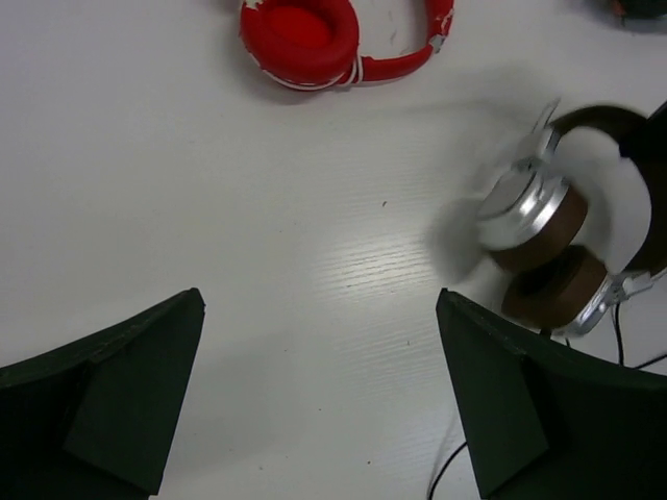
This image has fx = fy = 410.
Q: Pixel column 159, row 388 and the headphones near column 542, row 224: which is further from the camera? Answer in a sentence.
A: The headphones near column 542, row 224 are further.
Q: Along the viewing direction, how far away is pixel column 527, row 41? Tell me briefly.
A: Approximately 402mm.
Q: What's the length of the vector from the headphones near column 542, row 224 to pixel column 593, row 76? Answer in a sentence.
A: I get 240mm.
Q: If I'm looking through this camera, how far away is pixel column 70, row 364? Answer in a sentence.
A: I'd estimate 83mm.
Q: Which has the lower depth value, pixel column 7, row 136 or pixel column 593, row 76? Answer in a sentence.
A: The nearer one is pixel column 7, row 136.
Q: Estimate how far from the lens pixel column 366, row 435 is. Tell me briefly.
A: Approximately 319mm.
Q: Estimate the real-world distance between pixel column 159, row 388 and pixel column 438, row 57. Tell me briefly.
A: Looks like 374mm.
